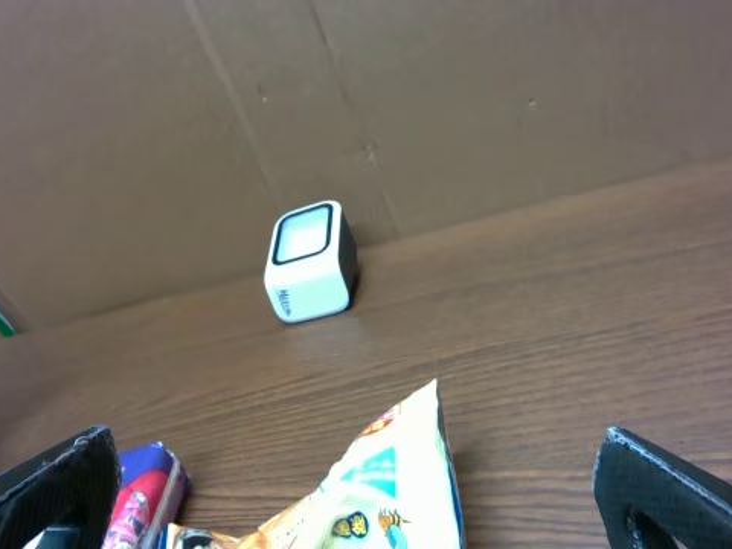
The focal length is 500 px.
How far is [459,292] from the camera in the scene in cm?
48.9

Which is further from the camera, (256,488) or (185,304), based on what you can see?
(185,304)

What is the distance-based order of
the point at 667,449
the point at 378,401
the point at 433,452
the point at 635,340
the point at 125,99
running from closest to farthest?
the point at 433,452
the point at 667,449
the point at 635,340
the point at 378,401
the point at 125,99

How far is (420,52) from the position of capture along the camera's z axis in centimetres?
54.3

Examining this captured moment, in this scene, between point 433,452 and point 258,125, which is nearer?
point 433,452

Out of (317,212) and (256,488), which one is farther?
(317,212)

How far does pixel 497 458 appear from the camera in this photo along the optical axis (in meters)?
0.305

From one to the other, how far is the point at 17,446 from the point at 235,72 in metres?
0.501

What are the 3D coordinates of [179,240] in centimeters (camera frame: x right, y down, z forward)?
(-28.7, -5.3, 75.1)

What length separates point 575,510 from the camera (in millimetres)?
260

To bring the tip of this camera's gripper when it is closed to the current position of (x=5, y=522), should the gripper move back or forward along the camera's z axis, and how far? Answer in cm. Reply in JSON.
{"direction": "back", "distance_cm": 3.0}

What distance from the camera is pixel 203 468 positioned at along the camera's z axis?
0.395 metres

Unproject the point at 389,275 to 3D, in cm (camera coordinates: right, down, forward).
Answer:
(2.7, 0.1, 57.3)

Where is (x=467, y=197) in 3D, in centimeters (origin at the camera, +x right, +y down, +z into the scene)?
(12.5, -9.5, 61.5)

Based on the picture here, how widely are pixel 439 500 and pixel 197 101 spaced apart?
1.897 feet

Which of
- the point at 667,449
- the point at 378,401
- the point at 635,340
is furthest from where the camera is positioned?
the point at 378,401

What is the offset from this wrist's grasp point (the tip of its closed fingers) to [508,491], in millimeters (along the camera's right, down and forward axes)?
(84, 89, 188)

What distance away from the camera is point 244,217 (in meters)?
0.702

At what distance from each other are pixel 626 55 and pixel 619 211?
0.157 meters

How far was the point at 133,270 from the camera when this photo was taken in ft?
2.640

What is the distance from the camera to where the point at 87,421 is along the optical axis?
534 millimetres

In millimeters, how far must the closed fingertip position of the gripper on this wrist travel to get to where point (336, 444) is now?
286

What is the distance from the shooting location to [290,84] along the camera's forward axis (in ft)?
1.940

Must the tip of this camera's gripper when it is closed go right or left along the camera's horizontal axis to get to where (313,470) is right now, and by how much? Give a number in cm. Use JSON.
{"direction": "left", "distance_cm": 3.5}

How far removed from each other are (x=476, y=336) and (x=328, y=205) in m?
0.252

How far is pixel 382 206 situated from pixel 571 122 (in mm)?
241

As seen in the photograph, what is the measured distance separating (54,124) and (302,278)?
473 mm
